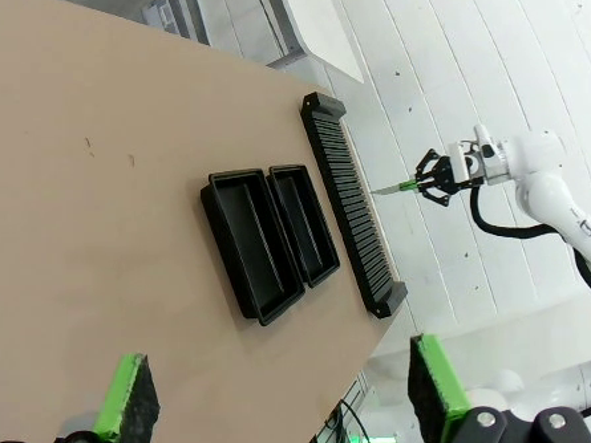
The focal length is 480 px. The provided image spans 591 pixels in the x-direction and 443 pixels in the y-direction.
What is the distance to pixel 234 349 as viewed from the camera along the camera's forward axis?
20.98 inches

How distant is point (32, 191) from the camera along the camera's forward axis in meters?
0.352

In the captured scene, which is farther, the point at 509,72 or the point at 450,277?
the point at 450,277

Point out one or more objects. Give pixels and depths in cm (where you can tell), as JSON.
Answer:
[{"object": "BCB", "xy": [399, 187]}, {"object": "rack", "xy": [352, 207], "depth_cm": 101.1}, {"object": "ESD trays", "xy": [271, 232], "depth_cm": 66.6}]

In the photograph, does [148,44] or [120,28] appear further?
[148,44]

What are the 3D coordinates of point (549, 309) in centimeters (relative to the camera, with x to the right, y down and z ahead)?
(112.1, 39.8, 188.9)

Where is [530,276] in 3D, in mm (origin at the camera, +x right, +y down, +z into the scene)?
(1027, 247, 1911)

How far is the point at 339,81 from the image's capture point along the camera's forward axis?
7.061 ft

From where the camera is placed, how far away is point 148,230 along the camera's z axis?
46.9 centimetres

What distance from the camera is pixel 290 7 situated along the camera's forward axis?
1227 mm

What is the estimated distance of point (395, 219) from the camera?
2.145 meters

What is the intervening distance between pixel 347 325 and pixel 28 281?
61.4 centimetres

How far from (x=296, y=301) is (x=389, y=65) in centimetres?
167.3

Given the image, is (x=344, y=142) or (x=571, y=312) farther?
(x=571, y=312)

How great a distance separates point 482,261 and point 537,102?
0.734m

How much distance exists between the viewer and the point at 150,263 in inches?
18.03

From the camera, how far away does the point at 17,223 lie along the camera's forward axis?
1.089ft

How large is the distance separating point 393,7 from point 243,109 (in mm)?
1575
